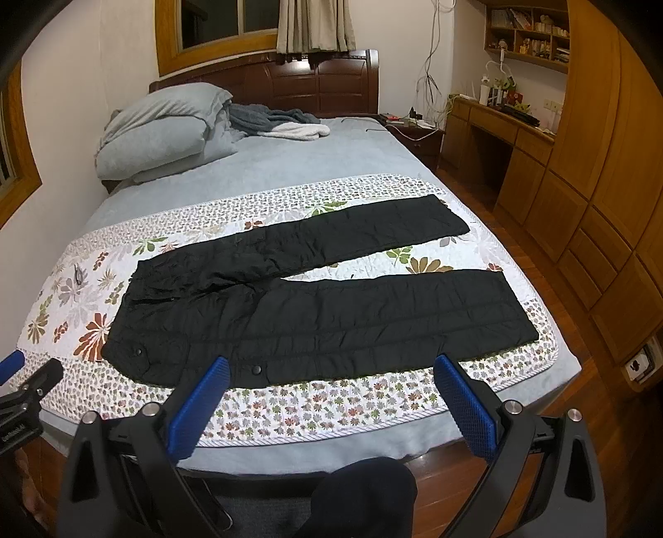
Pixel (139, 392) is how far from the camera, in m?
0.359 meters
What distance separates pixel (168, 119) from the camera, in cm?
86.9 centimeters
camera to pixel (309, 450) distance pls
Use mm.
330 millimeters
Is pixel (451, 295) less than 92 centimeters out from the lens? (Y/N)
Y
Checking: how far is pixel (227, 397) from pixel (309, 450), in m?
0.163 meters
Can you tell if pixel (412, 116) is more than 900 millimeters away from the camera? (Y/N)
Y
